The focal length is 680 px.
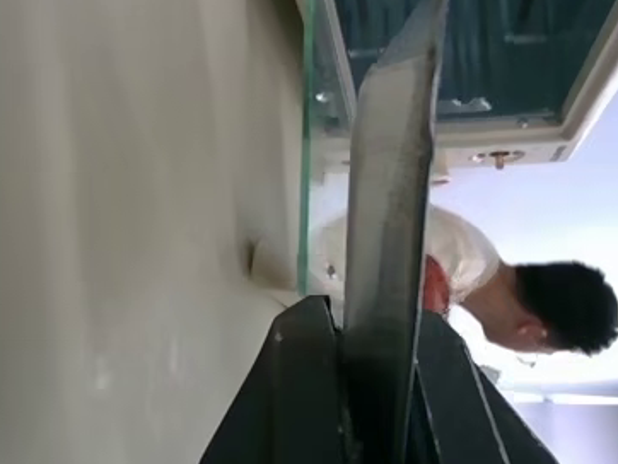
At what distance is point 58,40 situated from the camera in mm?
146

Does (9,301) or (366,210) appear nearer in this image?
(366,210)

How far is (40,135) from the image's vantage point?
0.453 feet

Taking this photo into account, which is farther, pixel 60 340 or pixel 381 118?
pixel 60 340

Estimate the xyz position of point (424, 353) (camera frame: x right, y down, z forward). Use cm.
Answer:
(1.2, 1.3, 7.1)

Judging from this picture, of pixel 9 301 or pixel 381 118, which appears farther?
pixel 9 301

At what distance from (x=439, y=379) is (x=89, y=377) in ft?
0.35

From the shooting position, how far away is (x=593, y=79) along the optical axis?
1.595 ft

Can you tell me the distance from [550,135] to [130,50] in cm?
45.0

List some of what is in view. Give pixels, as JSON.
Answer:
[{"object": "person", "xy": [553, 307]}]

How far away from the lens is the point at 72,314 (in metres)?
0.14

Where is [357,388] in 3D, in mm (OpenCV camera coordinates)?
(5, 16, 69)

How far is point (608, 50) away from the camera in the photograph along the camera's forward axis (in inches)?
17.91

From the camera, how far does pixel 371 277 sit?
6.8 cm

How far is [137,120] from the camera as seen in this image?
178 mm

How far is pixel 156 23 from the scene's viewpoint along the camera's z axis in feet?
0.64
